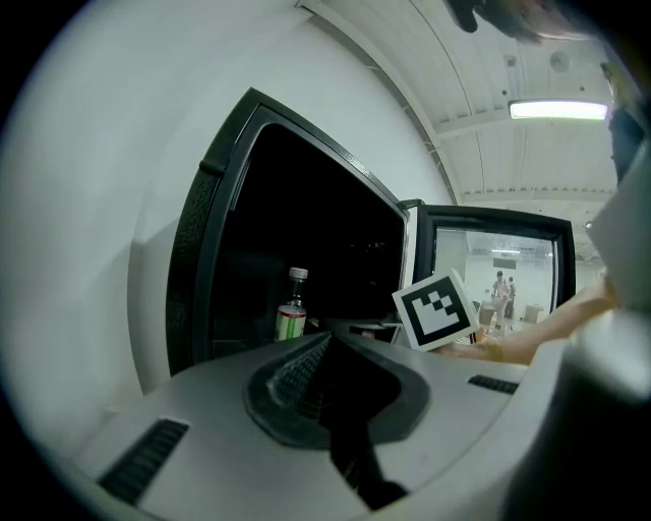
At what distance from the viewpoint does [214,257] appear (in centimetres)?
10.5

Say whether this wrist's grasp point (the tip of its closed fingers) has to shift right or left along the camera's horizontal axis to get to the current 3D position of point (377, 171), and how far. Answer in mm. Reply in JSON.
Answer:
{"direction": "right", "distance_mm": 300}

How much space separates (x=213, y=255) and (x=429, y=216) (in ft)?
1.201

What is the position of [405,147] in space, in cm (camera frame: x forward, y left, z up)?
(113.5, -70.8, 101.4)

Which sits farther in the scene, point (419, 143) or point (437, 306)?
point (419, 143)

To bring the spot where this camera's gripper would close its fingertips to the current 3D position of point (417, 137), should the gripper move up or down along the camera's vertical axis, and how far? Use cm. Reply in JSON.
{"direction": "up", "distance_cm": 148.1}

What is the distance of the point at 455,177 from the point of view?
2.055 metres

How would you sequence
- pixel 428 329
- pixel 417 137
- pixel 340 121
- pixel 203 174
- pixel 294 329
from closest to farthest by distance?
pixel 203 174 → pixel 428 329 → pixel 294 329 → pixel 340 121 → pixel 417 137

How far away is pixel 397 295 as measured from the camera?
146 millimetres

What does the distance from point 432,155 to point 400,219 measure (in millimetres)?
2459

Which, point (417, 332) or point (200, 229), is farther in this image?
point (417, 332)

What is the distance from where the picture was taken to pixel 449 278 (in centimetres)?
12.0

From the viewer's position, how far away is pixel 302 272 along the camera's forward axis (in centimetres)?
32.8

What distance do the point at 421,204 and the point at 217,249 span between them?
0.369m

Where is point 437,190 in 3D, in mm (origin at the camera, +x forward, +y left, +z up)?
(1820, -1575, 962)

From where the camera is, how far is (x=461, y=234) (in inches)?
10.47

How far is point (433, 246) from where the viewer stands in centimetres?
28.5

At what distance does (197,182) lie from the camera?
0.092 meters

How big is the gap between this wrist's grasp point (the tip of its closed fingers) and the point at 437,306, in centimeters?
9.3

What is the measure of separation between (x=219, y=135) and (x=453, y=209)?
15.41 inches

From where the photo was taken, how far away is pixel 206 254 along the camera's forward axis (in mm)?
101

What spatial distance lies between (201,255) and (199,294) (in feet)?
0.100

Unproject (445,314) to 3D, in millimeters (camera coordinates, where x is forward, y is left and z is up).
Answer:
(113, -105, -51)

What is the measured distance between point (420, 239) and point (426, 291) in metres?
0.199

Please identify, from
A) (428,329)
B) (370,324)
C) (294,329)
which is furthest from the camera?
(294,329)

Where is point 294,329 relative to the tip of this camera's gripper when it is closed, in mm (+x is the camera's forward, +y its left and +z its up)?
(188, 77, -94)

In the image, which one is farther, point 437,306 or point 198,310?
point 437,306
